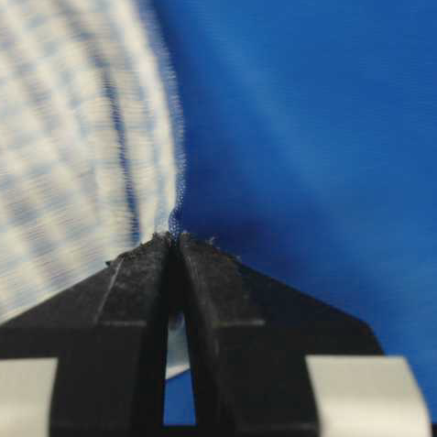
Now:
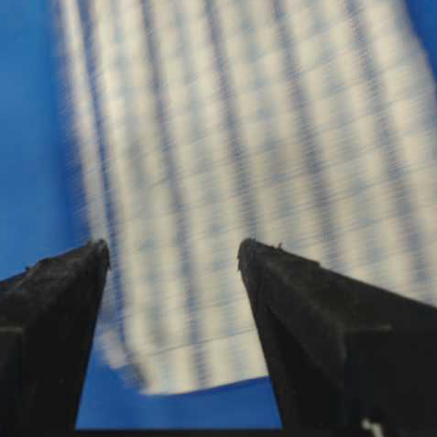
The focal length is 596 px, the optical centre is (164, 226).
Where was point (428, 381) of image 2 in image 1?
on the gripper
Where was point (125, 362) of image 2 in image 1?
out of view
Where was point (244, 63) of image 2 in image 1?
out of view
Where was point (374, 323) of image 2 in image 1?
on the gripper
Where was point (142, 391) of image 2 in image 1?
out of view
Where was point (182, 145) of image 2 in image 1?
out of view
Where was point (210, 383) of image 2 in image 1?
out of view
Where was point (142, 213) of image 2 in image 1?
out of view
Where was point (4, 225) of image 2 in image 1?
out of view
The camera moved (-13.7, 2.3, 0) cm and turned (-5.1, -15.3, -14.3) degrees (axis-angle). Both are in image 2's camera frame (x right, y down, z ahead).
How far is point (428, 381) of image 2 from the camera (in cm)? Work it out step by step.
Same point in image 1: it moves with the camera, so can't triangulate
Depth ≈ 7.6 cm
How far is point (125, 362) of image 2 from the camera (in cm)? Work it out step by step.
Same point in image 1: out of view, so can't triangulate
Depth ≈ 23.4 cm
